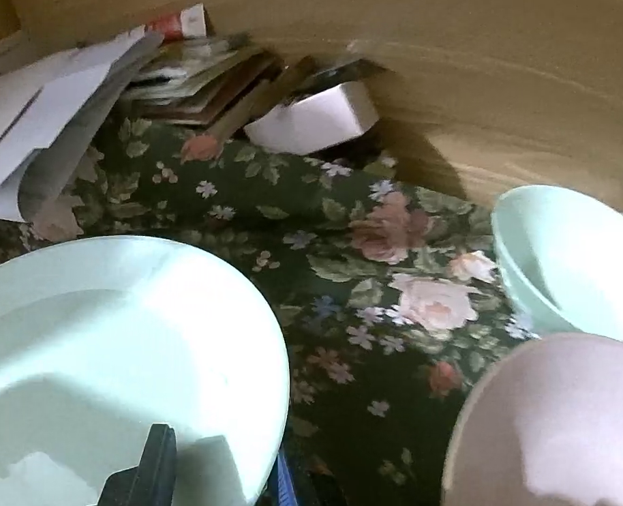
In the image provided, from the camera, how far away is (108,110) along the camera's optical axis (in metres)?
0.219

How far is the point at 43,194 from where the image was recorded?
0.629 feet

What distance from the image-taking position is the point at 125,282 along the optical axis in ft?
0.529

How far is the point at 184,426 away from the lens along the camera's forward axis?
0.411ft

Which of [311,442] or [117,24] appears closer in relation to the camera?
[311,442]

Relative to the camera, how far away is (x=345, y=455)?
0.178 m

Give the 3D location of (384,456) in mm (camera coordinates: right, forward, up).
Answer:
(37, 176, -91)

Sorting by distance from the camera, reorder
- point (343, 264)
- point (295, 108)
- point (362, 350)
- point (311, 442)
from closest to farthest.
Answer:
point (311, 442) → point (362, 350) → point (295, 108) → point (343, 264)

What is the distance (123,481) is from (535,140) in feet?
1.011

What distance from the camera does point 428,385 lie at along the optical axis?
0.669 feet

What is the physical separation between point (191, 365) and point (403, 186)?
0.171 m

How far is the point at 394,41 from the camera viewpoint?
263mm

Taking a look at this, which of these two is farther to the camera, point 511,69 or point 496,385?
point 511,69

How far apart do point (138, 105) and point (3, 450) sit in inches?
7.86

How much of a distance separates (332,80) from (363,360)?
0.164 metres

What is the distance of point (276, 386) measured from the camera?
0.116 metres

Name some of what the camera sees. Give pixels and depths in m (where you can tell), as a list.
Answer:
- small white box (311, 118): 0.246 m
- pale mint-green bowl (590, 268)
- smooth pale pink bowl (583, 500)

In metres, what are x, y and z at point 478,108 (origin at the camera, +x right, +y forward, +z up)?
(0.120, 0.270, 0.105)
